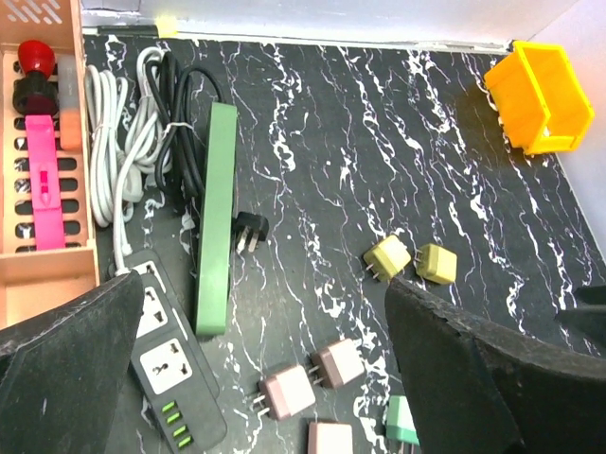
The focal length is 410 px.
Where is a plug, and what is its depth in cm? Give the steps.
Pixel: (387, 257)
Edge pixels: (372, 270), (404, 245)
Size in the image = √((404 - 372)² + (270 - 245)²) = 41 px
Physical size ≈ 5.2 cm
Depth = focal length · physical size / size in the image = 410 · 5.2 / 41 = 52.0 cm
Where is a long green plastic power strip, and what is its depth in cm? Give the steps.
Pixel: (220, 161)
Edge pixels: (210, 334), (222, 104)
Size in the image = √((222 - 210)² + (334 - 104)²) = 230 px
Physical size ≈ 24.2 cm
Depth = focal length · physical size / size in the image = 410 · 24.2 / 230 = 43.1 cm
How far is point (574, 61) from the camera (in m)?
0.72
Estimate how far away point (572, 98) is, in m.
0.68
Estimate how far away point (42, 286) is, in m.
0.39
